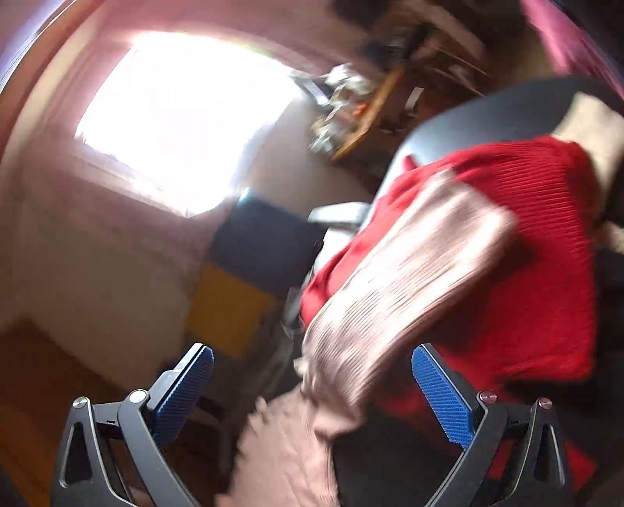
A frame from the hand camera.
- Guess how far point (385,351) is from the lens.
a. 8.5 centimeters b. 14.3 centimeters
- b.
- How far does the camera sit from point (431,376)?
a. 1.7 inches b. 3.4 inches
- b.
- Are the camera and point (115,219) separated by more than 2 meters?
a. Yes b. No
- b.
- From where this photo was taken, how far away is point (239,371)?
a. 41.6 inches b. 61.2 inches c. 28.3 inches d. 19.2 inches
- a.
